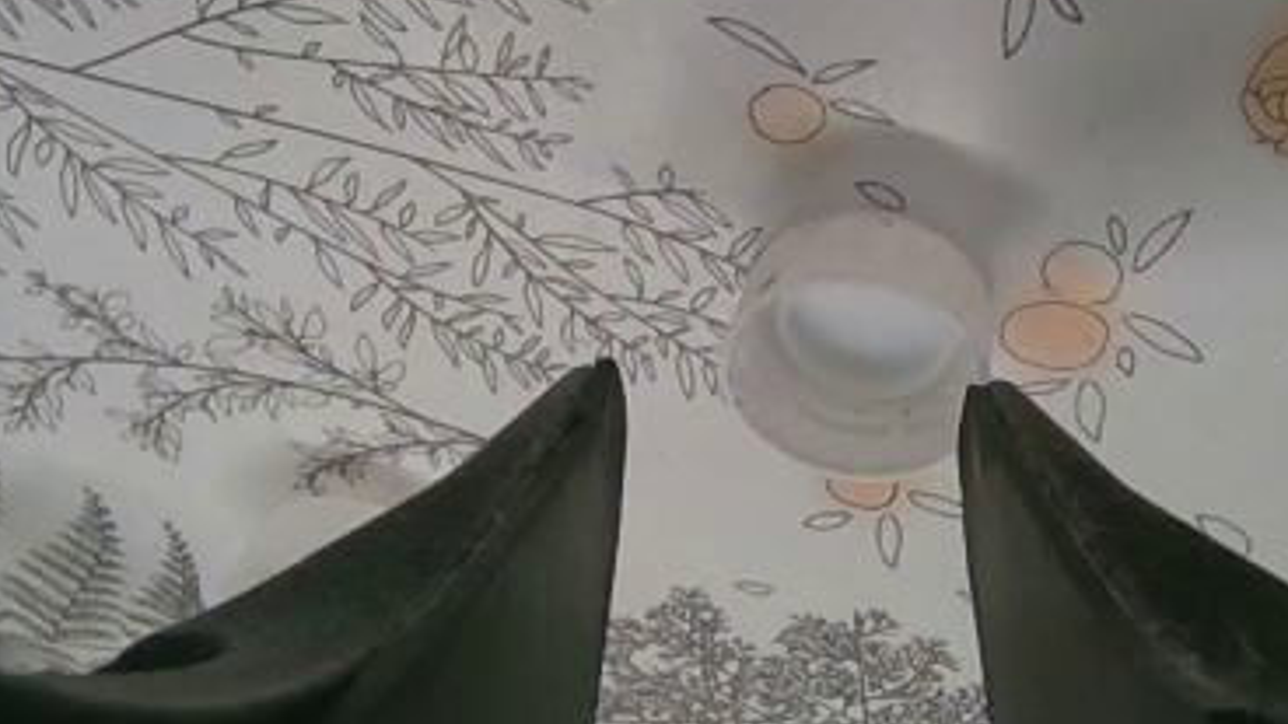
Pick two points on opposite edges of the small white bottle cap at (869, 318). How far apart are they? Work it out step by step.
True span ≈ 3.2 cm
Opposite edges: (819, 470), (903, 217)
Apparent span = √((903 - 819)² + (470 - 217)²) = 267 px
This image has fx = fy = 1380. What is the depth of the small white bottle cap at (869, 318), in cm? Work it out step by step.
Depth = focal length × true span / apparent span = 1380 × 3.2 / 267 = 16.5 cm
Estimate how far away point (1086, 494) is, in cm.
10.5
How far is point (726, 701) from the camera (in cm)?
22.0
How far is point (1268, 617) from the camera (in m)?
0.081
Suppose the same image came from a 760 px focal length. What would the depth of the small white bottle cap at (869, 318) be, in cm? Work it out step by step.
Depth = focal length × true span / apparent span = 760 × 3.2 / 267 = 9.1 cm
